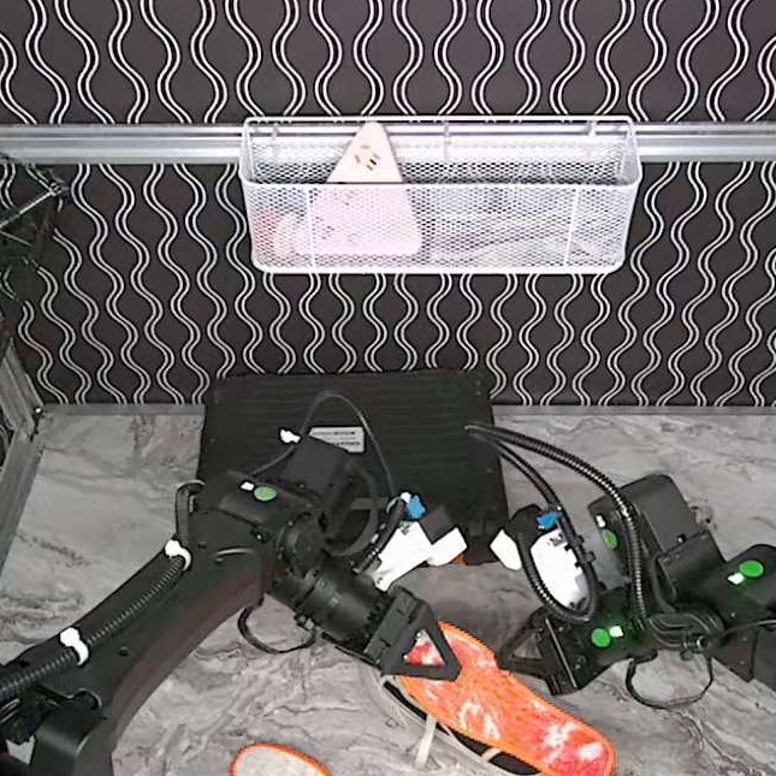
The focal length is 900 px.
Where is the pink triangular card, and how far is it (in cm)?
(385, 221), 88.9 cm
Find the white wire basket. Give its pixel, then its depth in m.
(360, 194), 0.941 m
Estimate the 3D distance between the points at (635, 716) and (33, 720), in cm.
64.0
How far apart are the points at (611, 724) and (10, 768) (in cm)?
61.7
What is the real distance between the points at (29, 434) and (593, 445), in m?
0.775
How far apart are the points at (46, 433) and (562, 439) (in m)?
0.702
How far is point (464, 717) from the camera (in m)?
0.780
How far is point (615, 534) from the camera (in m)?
0.658
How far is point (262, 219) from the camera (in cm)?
89.4
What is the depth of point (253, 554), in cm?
59.4
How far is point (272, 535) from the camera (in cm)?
60.5
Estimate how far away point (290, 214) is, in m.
0.889
